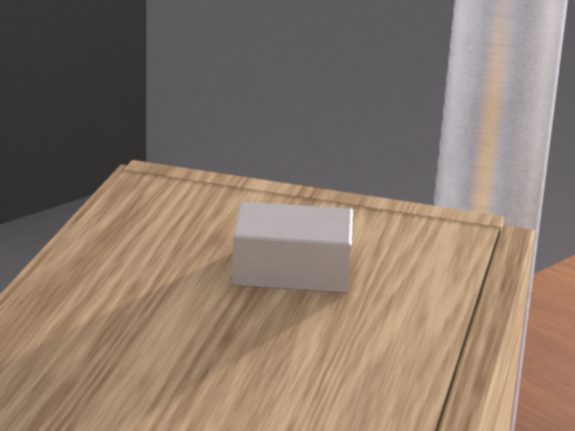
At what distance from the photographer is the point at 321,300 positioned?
0.58 meters

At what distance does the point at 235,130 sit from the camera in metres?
4.43

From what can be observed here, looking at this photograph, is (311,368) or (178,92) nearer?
(311,368)

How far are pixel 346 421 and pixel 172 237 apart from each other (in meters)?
0.15

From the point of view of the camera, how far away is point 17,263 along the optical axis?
361.6 centimetres

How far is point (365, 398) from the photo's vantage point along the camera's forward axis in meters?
0.52

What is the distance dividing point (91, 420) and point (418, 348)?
0.414 feet

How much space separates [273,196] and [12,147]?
315.5cm

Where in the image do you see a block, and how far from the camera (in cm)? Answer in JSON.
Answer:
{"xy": [292, 247], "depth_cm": 57.5}

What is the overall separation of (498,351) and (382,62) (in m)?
4.51

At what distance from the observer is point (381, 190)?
13.409 feet

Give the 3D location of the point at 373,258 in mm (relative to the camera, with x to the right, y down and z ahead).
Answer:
(35, 18, 611)

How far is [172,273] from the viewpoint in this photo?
592 millimetres

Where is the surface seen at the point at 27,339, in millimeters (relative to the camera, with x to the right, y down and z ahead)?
(-95, 45, 541)

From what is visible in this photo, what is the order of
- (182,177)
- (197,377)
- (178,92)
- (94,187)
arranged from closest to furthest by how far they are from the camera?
(197,377), (182,177), (94,187), (178,92)

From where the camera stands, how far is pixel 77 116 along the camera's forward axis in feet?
12.63

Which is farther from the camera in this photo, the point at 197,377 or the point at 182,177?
the point at 182,177

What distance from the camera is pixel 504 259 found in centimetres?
61.5
